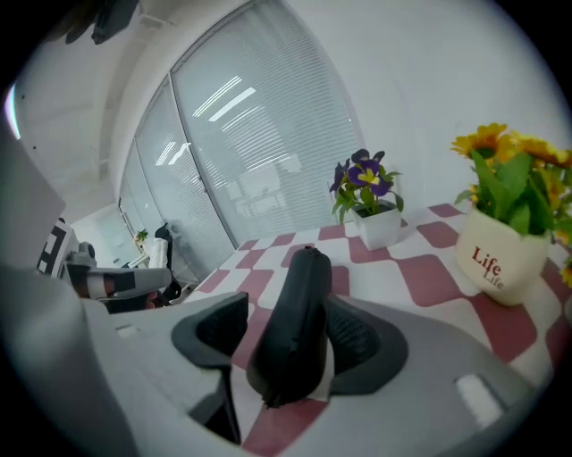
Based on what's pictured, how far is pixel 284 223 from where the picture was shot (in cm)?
87.3

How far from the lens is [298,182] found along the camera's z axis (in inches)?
28.73

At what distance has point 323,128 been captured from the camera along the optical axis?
1.852ft

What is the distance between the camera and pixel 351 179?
0.178m

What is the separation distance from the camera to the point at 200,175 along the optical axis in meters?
0.903

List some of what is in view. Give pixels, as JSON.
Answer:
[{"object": "checked tablecloth", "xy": [430, 277]}]

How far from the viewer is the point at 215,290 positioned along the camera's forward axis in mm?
248

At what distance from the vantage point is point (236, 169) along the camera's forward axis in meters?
0.806

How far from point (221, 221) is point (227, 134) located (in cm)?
65.0

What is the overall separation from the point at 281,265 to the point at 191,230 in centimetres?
139.8

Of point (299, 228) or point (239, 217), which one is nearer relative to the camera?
point (299, 228)

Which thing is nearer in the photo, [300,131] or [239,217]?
[300,131]

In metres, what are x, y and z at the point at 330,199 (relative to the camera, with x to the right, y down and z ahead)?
(0.212, -0.149, 0.644)

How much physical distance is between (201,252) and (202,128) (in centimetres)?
120.4

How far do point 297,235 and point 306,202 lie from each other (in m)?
0.446

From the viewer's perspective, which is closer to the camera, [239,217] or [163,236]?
[239,217]

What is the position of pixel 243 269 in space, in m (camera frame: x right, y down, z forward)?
(-0.100, 0.091, 0.295)

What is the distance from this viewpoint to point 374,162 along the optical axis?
0.156 metres
